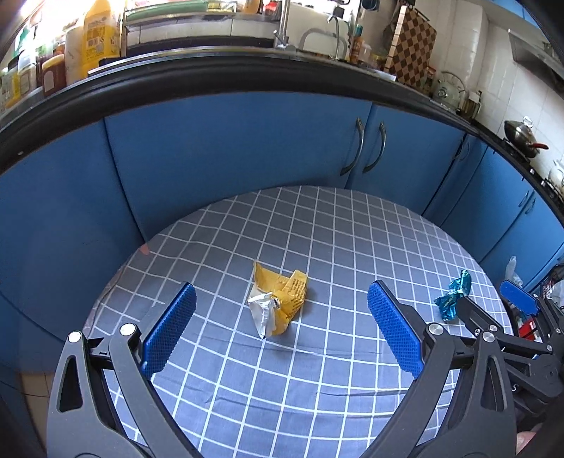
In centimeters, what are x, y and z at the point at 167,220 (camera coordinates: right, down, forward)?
(-15.1, -0.9, 26.4)

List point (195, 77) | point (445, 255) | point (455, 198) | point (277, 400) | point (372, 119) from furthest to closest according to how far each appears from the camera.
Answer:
point (455, 198)
point (372, 119)
point (445, 255)
point (195, 77)
point (277, 400)

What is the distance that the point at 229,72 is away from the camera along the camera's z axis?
0.574ft

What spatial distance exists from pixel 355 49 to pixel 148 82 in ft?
2.978

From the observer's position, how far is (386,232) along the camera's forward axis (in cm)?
28.3

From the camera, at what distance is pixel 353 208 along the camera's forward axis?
308 millimetres

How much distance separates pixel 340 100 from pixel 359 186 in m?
0.221

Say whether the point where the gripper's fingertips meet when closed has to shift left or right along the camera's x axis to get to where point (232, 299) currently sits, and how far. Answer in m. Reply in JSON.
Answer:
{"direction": "left", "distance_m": 0.045}

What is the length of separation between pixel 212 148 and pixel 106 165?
125mm

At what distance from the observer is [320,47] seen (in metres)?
0.573

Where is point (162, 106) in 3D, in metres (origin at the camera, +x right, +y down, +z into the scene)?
(-0.116, -0.119, 0.166)

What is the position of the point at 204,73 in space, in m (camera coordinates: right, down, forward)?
(-0.074, -0.149, 0.164)

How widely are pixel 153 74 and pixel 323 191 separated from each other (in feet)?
0.907

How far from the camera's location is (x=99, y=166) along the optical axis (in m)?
0.163

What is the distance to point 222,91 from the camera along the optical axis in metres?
0.188

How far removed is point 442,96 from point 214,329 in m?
1.536

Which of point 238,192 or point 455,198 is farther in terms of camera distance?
point 455,198

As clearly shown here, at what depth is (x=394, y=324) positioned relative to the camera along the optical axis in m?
0.078

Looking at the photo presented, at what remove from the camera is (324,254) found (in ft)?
0.799

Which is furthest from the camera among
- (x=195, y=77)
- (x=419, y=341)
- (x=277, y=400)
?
(x=195, y=77)

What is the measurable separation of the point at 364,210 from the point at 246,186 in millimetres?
175

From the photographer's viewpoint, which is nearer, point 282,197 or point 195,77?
point 195,77

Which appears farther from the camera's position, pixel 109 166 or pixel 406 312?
pixel 109 166

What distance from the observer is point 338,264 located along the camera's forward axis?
236mm

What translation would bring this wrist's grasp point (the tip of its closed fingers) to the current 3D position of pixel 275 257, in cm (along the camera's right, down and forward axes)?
(-0.6, -0.2, 10.0)

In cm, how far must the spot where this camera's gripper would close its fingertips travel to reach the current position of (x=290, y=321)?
7.4

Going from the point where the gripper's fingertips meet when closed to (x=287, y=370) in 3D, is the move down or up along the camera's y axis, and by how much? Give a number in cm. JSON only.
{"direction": "down", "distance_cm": 8.4}
